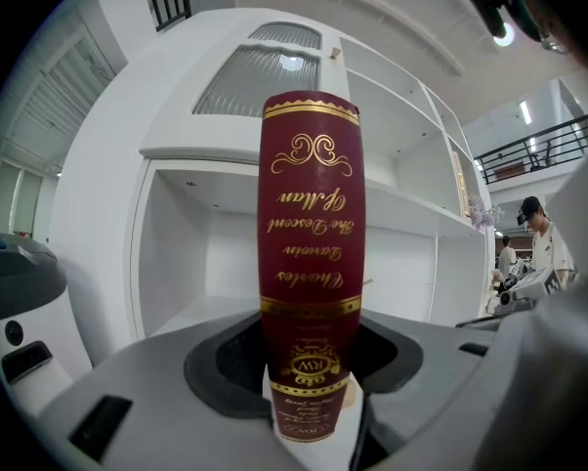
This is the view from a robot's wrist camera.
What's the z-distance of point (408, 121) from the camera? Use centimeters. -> 31.8 cm
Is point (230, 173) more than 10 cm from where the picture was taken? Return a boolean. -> True
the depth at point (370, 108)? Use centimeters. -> 32.1 cm
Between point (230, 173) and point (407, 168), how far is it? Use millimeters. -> 622 mm
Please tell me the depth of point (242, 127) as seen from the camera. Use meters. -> 0.157 m
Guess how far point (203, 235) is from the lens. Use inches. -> 13.5 in
